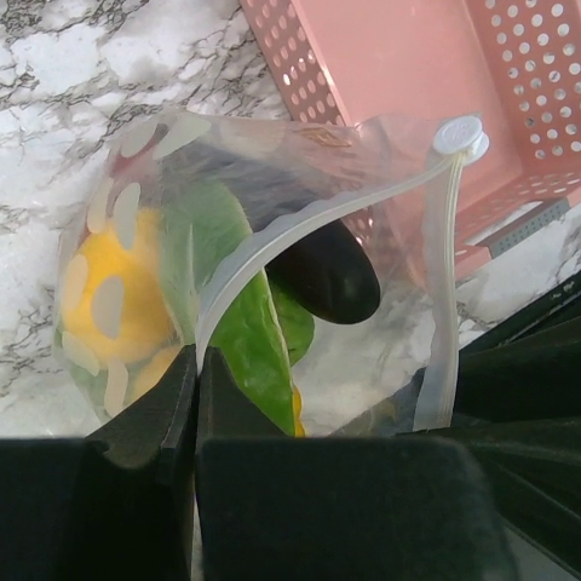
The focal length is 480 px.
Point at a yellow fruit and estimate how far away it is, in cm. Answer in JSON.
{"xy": [114, 311], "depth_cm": 21.4}
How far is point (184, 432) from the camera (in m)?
0.082
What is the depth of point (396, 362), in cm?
42.4
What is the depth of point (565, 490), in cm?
14.5
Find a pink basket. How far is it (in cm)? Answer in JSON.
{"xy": [517, 63], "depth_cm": 39.8}
